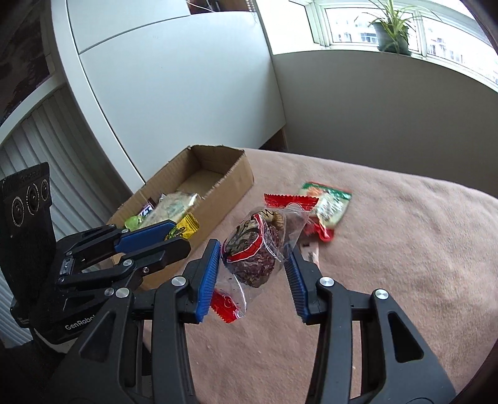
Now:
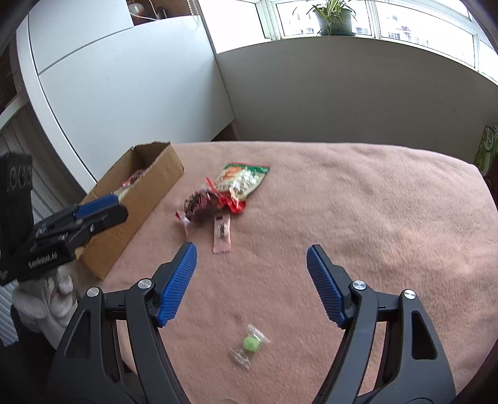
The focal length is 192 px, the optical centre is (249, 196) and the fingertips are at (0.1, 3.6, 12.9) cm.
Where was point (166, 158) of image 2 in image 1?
[240, 168]
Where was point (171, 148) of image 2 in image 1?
[245, 157]
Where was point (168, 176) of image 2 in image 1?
[240, 187]
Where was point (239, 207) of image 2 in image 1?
[327, 235]
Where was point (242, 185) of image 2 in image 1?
[329, 210]
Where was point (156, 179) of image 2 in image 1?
[228, 190]
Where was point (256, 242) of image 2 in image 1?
[345, 274]
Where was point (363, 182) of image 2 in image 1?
[433, 220]
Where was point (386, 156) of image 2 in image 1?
[449, 194]
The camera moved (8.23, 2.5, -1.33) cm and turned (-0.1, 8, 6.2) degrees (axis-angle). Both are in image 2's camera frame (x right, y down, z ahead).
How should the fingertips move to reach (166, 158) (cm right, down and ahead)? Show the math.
Match in image 1: (240, 168)
Lens distortion: too large to triangulate
Depth ~ 29.9 cm
Right of the camera ~ -14.2 cm
Down from the camera ~ -6.5 cm
From the fingertips = (right, down, depth) - fingertips = (-14.2, -6.5, 29.9) - (0.1, 3.6, 12.9) = (-14.3, -10.1, 17.0) cm
If I closed now, would that point be between the fingertips? no
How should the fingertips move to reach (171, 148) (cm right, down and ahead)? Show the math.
Match in image 1: (245, 157)
Lens distortion: too large to triangulate
Depth ~ 30.9 cm
Right of the camera ~ -13.7 cm
Down from the camera ~ -8.5 cm
From the fingertips = (right, down, depth) - fingertips = (-13.7, -8.5, 30.9) - (0.1, 3.6, 12.9) = (-13.8, -12.1, 18.0) cm
If I closed now, would that point be between the fingertips? no
